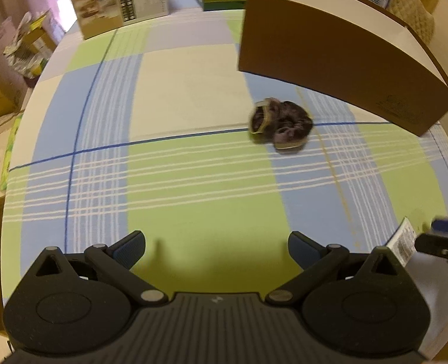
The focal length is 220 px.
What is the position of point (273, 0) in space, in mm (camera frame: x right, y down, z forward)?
(53, -188, 166)

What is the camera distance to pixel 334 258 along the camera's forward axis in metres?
0.08

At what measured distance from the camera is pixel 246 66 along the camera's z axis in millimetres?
261

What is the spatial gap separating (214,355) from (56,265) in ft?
0.25

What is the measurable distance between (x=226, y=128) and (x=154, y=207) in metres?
0.11

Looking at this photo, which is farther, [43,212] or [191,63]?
[191,63]

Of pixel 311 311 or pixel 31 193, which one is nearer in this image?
pixel 311 311

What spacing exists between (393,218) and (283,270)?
0.16 metres

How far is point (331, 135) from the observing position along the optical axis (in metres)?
0.24

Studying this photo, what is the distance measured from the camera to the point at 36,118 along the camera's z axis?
0.23 metres

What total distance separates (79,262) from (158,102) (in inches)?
8.34

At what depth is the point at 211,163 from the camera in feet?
0.71

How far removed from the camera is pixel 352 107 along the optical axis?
265 millimetres

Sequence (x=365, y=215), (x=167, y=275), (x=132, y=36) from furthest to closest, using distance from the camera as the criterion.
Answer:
(x=132, y=36) > (x=365, y=215) > (x=167, y=275)

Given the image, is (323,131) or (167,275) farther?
(323,131)

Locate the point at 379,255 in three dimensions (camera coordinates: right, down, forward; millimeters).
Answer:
(69, 33, 75)

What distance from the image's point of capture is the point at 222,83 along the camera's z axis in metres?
0.26

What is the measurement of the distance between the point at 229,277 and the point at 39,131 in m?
0.30

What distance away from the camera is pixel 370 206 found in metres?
0.21

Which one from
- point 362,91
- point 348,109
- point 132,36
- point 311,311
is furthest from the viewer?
point 132,36

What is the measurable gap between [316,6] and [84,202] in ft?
1.04

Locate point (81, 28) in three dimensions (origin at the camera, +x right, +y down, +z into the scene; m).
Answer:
(-0.269, -0.293, 0.271)

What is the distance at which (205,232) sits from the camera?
0.619 feet
